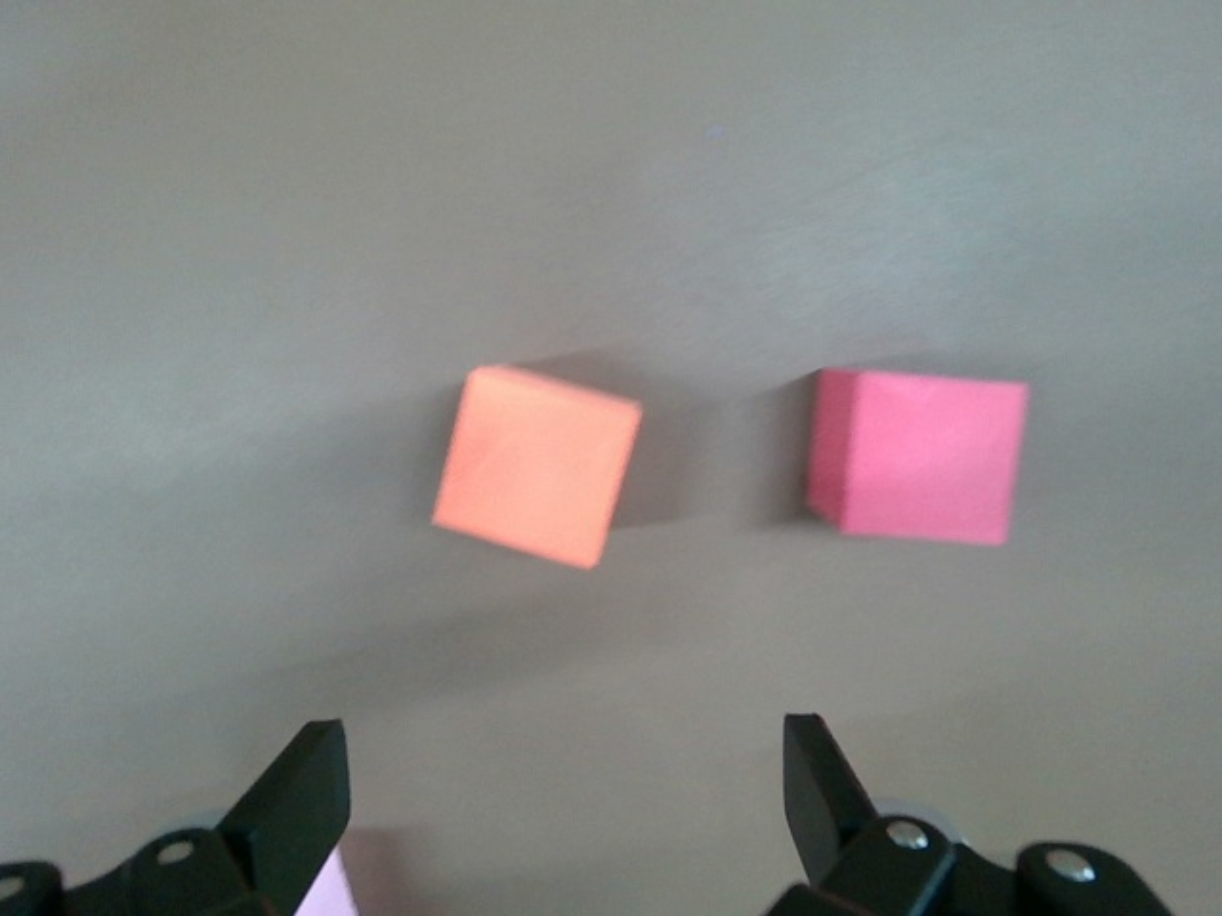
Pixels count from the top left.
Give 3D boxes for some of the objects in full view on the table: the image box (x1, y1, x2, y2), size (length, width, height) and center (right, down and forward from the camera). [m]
pink cube: [808, 368, 1029, 546], [0.063, 0.058, 0.058], [0.116, -0.004, 0.292] m

